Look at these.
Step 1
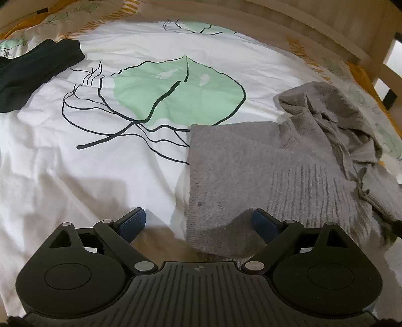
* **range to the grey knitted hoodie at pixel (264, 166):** 18.2 centimeters
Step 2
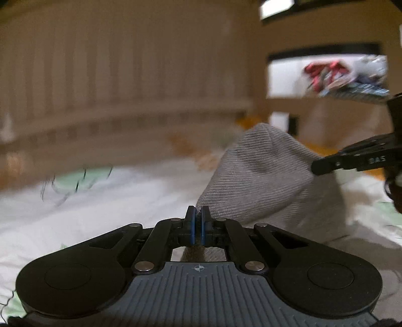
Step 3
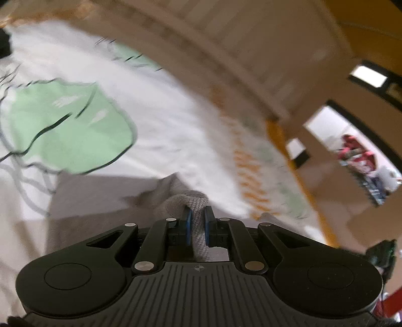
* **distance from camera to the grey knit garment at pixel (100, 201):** 16.8 centimeters
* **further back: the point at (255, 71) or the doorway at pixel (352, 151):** The doorway at pixel (352, 151)
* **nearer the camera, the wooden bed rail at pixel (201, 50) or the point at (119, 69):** The point at (119, 69)
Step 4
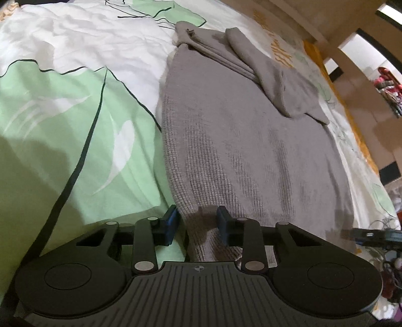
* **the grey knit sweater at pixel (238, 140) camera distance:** 20.3 centimeters
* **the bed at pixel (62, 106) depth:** 12.9 centimeters
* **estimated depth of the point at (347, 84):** 78.6 centimeters
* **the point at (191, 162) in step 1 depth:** 17.3 centimeters
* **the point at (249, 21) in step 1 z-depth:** 68.8 centimeters
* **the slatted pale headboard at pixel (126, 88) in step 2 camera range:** 84.5 centimeters
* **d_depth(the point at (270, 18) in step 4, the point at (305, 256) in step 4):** 79.2 centimeters
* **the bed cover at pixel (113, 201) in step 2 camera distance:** 39.5 centimeters
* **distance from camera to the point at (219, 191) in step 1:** 15.3 centimeters
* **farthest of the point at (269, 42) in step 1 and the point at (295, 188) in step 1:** The point at (269, 42) in step 1
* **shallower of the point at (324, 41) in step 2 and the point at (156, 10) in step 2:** The point at (324, 41) in step 2
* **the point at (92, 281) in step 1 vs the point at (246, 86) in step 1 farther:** The point at (246, 86) in step 1
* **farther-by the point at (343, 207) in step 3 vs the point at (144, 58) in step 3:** 9.8 centimeters
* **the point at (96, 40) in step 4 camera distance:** 18.8 centimeters
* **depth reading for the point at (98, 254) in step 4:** 6.1 centimeters
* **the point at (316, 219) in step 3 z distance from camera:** 59.0 centimeters
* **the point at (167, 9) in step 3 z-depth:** 70.6 centimeters
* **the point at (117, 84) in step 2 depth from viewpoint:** 81.8 centimeters
